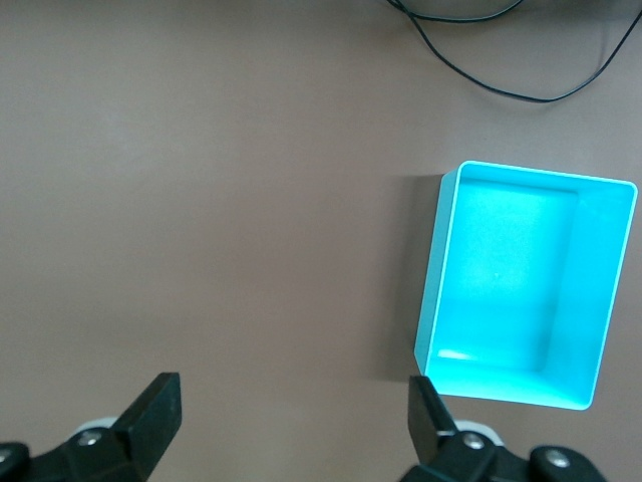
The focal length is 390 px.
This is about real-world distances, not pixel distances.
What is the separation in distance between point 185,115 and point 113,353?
0.40 m

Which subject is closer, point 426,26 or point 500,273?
point 426,26

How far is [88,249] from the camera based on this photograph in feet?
2.01

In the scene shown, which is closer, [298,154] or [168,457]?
[298,154]

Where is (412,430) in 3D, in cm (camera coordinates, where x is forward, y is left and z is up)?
(13.9, -3.2, -6.8)

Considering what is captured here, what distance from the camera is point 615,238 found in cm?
53.4

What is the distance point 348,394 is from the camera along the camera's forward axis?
64.2cm

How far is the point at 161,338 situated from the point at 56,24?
0.50m

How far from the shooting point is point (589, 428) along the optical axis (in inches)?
25.62

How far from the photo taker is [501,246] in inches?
24.17

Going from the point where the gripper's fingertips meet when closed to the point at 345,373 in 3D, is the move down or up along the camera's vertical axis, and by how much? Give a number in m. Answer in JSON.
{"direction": "down", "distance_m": 0.155}

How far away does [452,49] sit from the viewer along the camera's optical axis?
0.58 meters

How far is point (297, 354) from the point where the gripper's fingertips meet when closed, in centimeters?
48.7

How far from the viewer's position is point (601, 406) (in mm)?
647

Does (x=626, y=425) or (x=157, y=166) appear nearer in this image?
(x=157, y=166)

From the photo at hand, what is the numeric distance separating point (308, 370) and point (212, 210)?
0.30 meters

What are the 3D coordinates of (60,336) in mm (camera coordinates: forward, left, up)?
(628, 429, -154)

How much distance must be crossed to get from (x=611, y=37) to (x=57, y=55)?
0.84 meters

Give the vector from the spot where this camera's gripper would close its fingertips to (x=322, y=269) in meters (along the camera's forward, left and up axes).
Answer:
(0.455, -0.009, 0.017)

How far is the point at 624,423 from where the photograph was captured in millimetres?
650

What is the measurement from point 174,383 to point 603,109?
0.71 m

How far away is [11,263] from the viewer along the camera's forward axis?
2.016 ft

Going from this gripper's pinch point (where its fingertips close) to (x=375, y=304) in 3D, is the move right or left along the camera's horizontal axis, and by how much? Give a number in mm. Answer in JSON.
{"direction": "right", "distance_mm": 95}

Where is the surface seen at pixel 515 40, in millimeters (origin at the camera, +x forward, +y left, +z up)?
(581, -290, 305)

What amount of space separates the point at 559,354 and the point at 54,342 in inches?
32.32
